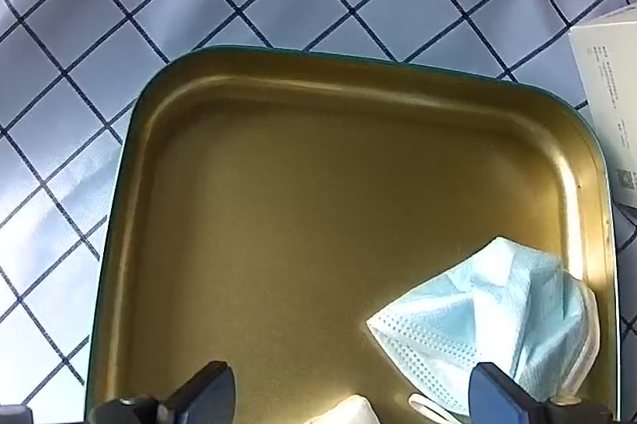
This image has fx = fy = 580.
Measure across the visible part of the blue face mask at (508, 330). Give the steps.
Actual size ≈ 8.2 cm
Edges: (417, 389), (583, 284)
Apparent size = sqrt((583 - 417)^2 + (389 - 284)^2) = 196 px
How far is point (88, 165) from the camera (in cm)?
23.8
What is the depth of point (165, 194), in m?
0.238
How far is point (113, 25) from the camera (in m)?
0.240
